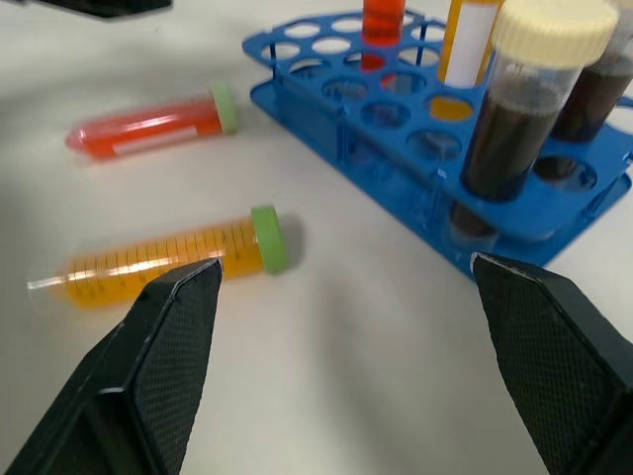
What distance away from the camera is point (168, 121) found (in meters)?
0.268

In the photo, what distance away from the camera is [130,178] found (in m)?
0.255

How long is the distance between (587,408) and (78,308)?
0.682 feet

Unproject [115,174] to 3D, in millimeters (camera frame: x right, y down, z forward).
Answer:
(-131, -39, 258)

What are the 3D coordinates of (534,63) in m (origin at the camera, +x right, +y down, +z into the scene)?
(0.073, -0.056, 0.130)

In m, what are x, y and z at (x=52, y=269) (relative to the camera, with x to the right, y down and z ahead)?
(-0.139, 0.019, 0.208)

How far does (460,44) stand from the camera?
22.0cm

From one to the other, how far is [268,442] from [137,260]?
10.2 cm

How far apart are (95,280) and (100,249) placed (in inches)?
1.55

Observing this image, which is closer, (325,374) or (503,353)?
(503,353)

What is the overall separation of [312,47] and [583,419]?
0.872 feet

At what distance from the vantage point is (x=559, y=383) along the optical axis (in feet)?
0.216

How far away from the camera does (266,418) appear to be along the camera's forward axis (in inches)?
6.18

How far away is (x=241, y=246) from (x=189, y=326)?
11.3 centimetres

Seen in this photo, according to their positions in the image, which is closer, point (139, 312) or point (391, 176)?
point (139, 312)

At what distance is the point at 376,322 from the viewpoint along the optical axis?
0.184 meters

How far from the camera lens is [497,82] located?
0.144m

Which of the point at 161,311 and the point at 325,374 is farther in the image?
the point at 325,374

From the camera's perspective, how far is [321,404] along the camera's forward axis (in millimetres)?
160

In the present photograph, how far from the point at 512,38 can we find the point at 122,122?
23.6 cm

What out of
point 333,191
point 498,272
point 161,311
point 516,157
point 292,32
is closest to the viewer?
point 161,311

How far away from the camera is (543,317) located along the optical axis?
70 mm

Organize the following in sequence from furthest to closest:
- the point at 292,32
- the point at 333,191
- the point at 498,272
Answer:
the point at 292,32, the point at 333,191, the point at 498,272
